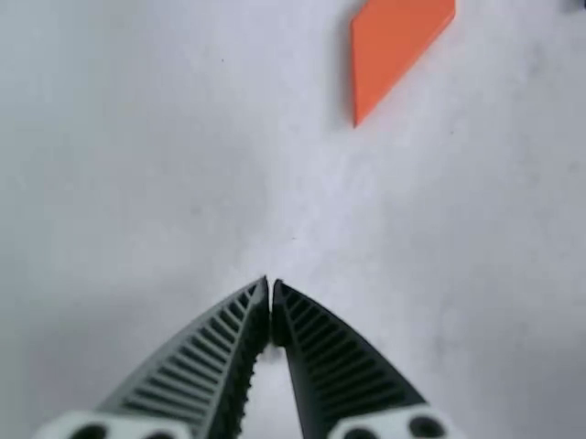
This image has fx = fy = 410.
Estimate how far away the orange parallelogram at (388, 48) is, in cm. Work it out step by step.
Real span: about 2.5 cm
Endpoints: (352, 16), (410, 67)
Span in pixels = sqrt((410 - 352)^2 + (67 - 16)^2) = 77 px
Distance = focal length * real span / span in pixels = 410 * 2.5 / 77 = 13.3 cm
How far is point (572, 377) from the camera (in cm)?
14.8
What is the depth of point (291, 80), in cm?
14.8
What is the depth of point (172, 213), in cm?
15.3
